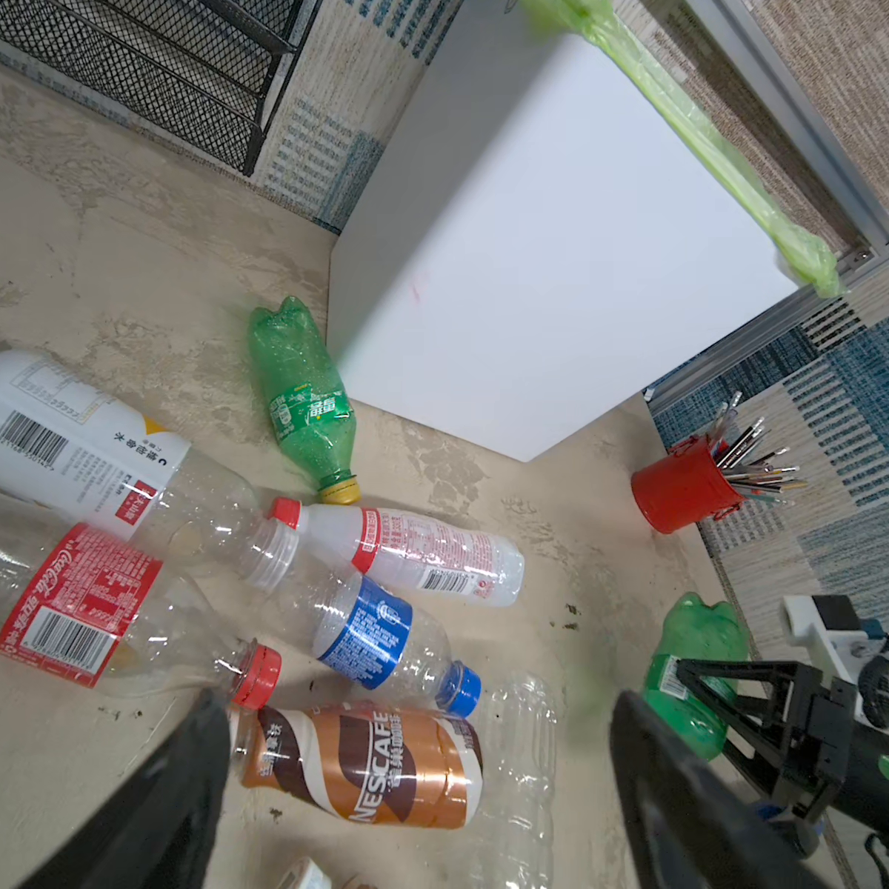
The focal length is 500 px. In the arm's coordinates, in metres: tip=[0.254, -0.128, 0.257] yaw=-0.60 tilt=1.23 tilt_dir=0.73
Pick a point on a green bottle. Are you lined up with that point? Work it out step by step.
Green bottle: pixel (311, 412)
Going straight down, the gripper lands at: (137, 815)
Offset right in the image ≈ 0.036 m
Offset up in the image ≈ 0.228 m
Image right, in the arm's axes = (cos(yaw), sin(yaw)) = (cos(-0.60), sin(-0.60)) = (0.825, -0.565)
Image up, in the arm's axes = (-sin(yaw), cos(yaw)) = (0.565, 0.825)
Move = offset right × image right + offset up × image up = 0.036 × (0.825, -0.565) + 0.228 × (0.565, 0.825) = (0.159, 0.168) m
Goal = tip + move = (0.254, -0.128) + (0.159, 0.168) = (0.413, 0.040) m
Length of the move = √(0.159² + 0.168²) = 0.231 m
Lined up (within 0.02 m)? 0.231 ≥ 0.02, so no
